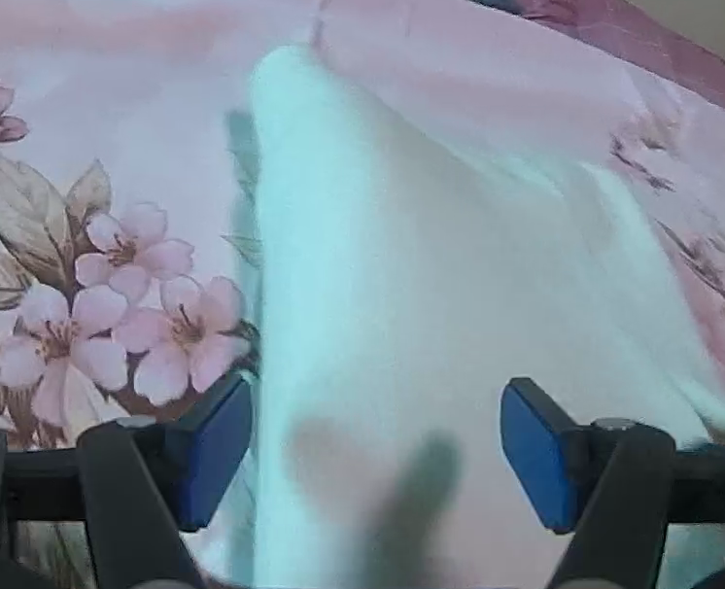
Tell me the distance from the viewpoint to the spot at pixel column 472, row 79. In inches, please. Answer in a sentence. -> The spot at pixel column 472, row 79 has a depth from the camera of 16 inches.
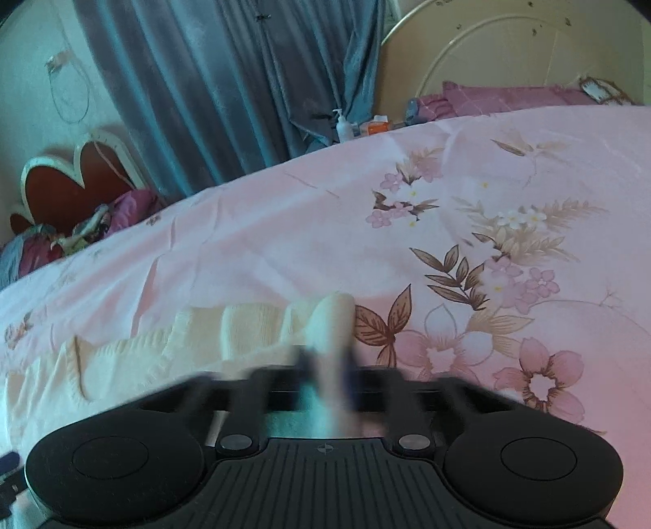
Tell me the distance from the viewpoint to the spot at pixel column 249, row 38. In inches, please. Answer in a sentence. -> The spot at pixel column 249, row 38 has a depth from the camera of 36 inches.
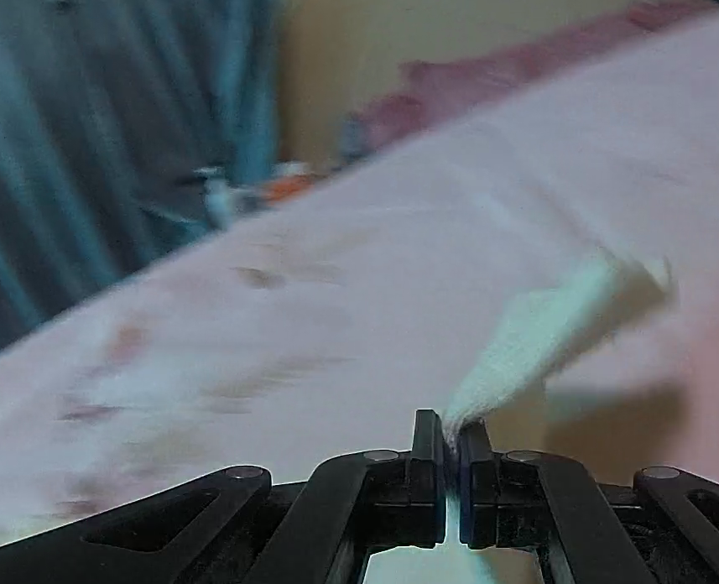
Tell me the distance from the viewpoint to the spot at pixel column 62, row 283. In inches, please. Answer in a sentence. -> The spot at pixel column 62, row 283 has a depth from the camera of 60 inches.
